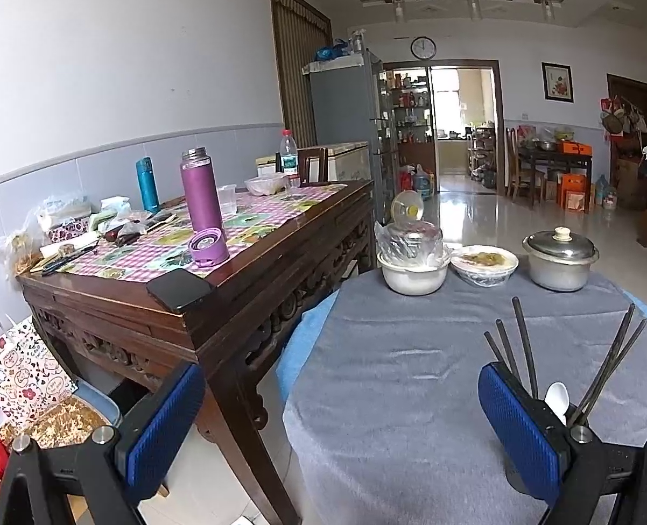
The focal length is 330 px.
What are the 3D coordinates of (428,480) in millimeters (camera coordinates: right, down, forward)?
(127, 268, 328)

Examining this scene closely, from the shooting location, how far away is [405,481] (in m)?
0.333

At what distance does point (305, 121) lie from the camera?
3005mm

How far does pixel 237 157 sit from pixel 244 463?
6.353 ft

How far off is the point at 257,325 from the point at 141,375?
0.269 meters

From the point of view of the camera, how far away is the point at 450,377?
1.616ft

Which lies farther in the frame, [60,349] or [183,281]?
[60,349]

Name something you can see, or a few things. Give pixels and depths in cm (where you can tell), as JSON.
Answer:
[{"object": "spoon", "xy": [556, 396], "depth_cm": 27.5}, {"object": "cluttered dark wooden side table", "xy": [211, 289], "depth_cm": 43.1}, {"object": "chopsticks", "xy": [527, 347]}]

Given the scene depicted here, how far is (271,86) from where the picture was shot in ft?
7.888

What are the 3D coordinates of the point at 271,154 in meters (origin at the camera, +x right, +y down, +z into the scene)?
(-0.411, -0.849, 2.478)

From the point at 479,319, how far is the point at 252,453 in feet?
1.732

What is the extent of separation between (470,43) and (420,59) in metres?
0.801

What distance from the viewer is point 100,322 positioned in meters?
0.519

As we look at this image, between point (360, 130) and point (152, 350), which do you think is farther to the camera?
point (360, 130)

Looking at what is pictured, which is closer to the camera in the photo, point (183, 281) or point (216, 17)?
point (183, 281)

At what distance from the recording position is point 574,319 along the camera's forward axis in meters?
0.558

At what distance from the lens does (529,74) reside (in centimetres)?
345.0

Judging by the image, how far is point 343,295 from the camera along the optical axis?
804mm
